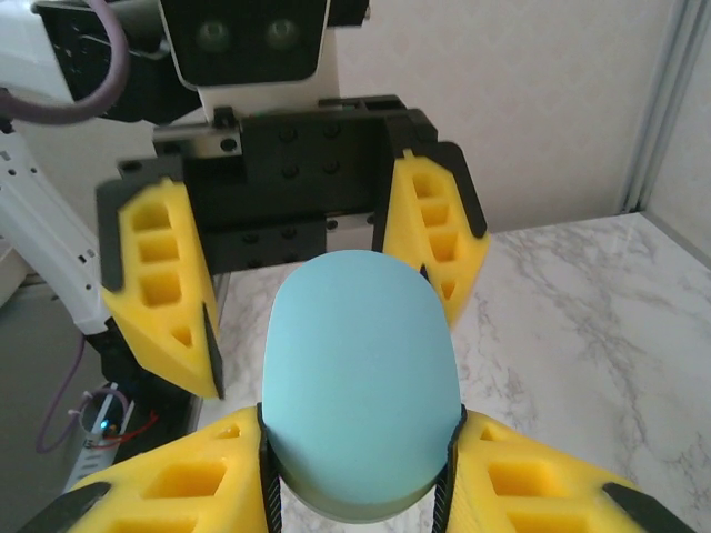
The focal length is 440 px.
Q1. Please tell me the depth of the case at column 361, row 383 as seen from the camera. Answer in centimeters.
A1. 8.3

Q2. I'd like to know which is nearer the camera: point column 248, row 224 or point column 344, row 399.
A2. point column 344, row 399

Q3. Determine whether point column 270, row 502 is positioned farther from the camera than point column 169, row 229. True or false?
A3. false

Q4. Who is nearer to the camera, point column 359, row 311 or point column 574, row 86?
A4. point column 359, row 311

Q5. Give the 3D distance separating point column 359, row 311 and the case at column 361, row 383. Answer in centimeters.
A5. 1.5

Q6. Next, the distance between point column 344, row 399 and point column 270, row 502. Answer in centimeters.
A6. 2.3

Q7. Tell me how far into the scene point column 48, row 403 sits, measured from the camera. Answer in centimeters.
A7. 53.8

